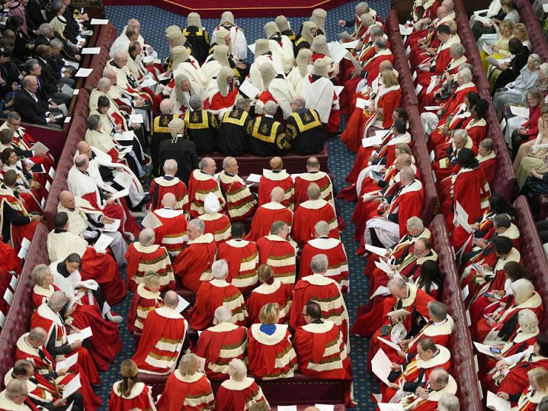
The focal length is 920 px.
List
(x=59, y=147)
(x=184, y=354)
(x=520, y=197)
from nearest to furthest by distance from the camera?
(x=184, y=354) < (x=520, y=197) < (x=59, y=147)

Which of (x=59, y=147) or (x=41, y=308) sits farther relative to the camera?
(x=59, y=147)

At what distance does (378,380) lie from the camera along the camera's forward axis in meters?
10.4

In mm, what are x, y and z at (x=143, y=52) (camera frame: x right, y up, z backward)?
(-2126, 2487, -14912)

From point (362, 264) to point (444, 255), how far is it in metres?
1.96

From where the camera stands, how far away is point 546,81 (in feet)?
42.6

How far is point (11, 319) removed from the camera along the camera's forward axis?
958cm

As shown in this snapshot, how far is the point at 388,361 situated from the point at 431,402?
114 cm

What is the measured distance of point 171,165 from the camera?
1178 centimetres

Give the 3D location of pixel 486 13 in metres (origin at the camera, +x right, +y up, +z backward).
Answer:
(3.58, 3.24, -15.46)

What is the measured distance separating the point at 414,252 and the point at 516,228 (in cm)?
123

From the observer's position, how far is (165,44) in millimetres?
16796

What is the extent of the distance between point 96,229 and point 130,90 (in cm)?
324

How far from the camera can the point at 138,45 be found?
1437cm

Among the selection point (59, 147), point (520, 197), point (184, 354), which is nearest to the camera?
point (184, 354)

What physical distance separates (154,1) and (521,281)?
1091 cm

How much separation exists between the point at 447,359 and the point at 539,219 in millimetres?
3473

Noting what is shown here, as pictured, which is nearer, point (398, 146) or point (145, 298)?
point (145, 298)

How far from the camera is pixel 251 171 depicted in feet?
43.0

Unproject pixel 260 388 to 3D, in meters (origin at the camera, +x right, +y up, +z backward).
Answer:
(-0.13, -1.80, -9.00)

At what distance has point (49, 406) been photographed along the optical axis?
912 cm

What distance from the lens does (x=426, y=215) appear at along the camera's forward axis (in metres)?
11.5

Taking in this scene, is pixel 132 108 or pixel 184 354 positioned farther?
pixel 132 108
